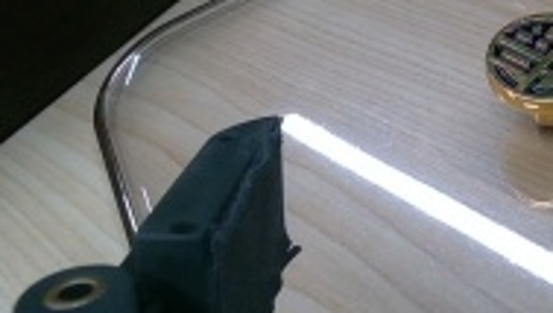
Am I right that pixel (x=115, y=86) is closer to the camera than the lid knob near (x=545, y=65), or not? No
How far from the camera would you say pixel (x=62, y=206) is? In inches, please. 9.0 in
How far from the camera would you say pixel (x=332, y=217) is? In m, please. 0.189 m
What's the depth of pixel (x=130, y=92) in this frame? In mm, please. 253 mm
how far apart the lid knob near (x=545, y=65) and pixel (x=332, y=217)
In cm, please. 7.5 cm
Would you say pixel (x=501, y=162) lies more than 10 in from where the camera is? No
